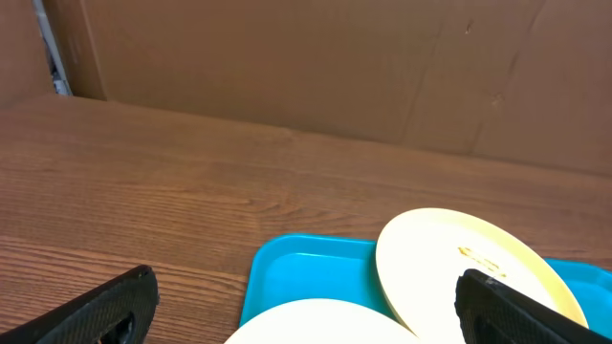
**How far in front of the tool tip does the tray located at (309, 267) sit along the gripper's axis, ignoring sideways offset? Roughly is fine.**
17 cm ahead.

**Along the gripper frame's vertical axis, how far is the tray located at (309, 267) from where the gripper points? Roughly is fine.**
Go 15 cm down.

